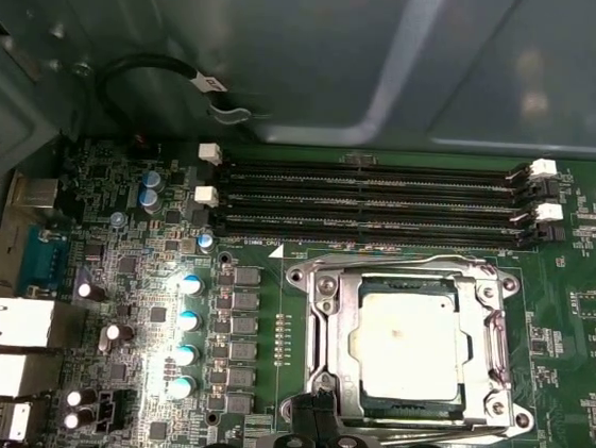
how far away is point [456, 18] from the camera in this shot
Round it.
13 centimeters

Give me the depth of the case wall at pixel [367, 57]. Round it.
15 centimeters

Depth to the cpu cover at pixel [339, 293], please. Round it.
18 centimeters

Distance of the thin lever rod at pixel [452, 434] from the lens? Round it.
17 centimeters

Estimate the true distance between the thin lever rod at pixel [452, 434] and point [209, 102]. Round it.
17 centimeters

From the camera, how far is point [176, 204]? Round it.
19 centimeters

Compute the depth of point [109, 254] in camera coordinates. Round it.
18 centimeters

Figure out the depth difference between point [392, 418] and the closer point [440, 39]
Round it.
3 centimeters

